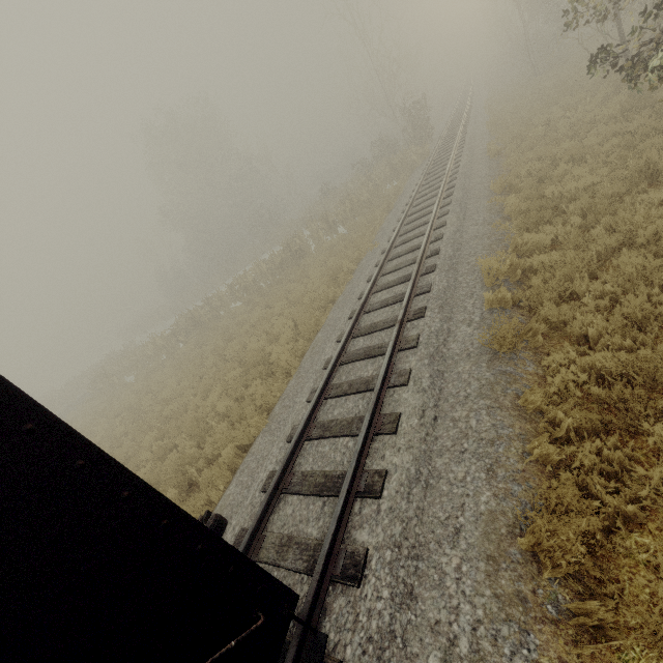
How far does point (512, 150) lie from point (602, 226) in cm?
1026

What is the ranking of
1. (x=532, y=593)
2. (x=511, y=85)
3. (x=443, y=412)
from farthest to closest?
1. (x=511, y=85)
2. (x=443, y=412)
3. (x=532, y=593)

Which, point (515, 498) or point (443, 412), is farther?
point (443, 412)

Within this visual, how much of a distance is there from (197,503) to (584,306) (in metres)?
8.30

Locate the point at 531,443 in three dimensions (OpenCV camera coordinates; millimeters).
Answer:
(2516, 1411, 4160)

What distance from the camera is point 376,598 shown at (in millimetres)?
3598

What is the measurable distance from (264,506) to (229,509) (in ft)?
4.83

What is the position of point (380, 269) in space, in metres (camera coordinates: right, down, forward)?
(1.63, -2.04, 10.97)

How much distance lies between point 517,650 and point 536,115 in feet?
67.9

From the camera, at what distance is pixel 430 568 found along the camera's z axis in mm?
3656

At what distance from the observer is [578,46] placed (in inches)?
1037

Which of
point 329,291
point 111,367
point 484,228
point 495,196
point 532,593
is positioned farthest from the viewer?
point 111,367

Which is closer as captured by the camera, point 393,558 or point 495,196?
point 393,558

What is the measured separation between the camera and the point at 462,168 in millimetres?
15695

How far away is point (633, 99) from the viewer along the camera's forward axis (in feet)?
34.7

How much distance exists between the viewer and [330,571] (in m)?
4.02

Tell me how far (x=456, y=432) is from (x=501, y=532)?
1.41m

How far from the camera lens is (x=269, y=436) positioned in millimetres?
7496

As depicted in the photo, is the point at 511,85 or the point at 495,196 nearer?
the point at 495,196

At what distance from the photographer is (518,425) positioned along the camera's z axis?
4520 millimetres

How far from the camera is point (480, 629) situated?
3.06 m
